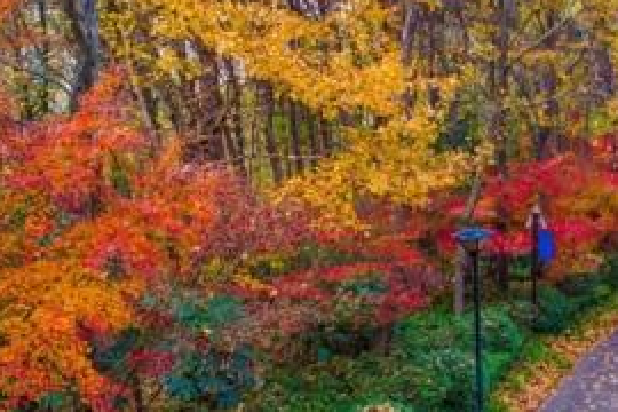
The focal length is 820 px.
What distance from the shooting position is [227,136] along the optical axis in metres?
18.7

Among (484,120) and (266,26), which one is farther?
(484,120)

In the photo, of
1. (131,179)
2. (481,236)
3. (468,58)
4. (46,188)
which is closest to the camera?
(46,188)

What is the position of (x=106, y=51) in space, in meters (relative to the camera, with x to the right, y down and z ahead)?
(-3.42, -2.64, 14.87)

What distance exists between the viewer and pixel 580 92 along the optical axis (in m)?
25.1

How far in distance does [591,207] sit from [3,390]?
51.8ft

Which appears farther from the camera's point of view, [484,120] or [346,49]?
[484,120]

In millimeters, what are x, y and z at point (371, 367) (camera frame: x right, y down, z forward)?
(1053, 2677, 13428)

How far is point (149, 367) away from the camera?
341 inches

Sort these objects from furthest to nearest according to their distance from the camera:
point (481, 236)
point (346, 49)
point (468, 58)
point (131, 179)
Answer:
point (468, 58) > point (346, 49) > point (481, 236) > point (131, 179)

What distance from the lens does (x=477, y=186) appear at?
15027mm

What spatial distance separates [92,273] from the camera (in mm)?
6551

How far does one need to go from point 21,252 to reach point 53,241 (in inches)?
9.7

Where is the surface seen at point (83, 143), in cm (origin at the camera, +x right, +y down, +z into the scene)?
(-182, -50, 707)

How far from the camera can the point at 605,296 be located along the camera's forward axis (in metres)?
21.3

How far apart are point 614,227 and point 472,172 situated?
5.20m

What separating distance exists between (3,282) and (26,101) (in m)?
8.61

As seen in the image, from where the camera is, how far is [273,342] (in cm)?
1247

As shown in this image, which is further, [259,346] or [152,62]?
[152,62]

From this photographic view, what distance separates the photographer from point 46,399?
339 inches

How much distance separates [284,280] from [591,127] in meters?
18.5

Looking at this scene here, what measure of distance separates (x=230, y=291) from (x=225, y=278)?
0.25 meters

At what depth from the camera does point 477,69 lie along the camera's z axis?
2155 cm
